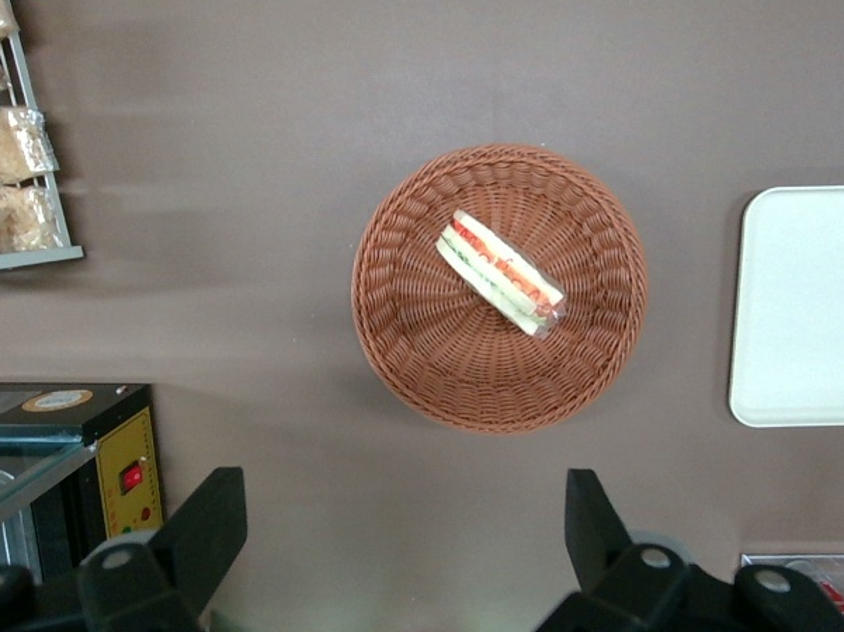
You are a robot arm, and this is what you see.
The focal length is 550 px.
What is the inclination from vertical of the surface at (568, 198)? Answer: 29 degrees
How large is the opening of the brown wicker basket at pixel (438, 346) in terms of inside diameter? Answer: 27.5 cm
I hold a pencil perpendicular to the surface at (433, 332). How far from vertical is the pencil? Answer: 1 degree
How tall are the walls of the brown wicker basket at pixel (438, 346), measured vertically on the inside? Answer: 4.7 cm
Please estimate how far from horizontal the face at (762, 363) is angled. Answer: 1 degree
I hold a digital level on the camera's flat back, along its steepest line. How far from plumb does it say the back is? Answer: 77 degrees
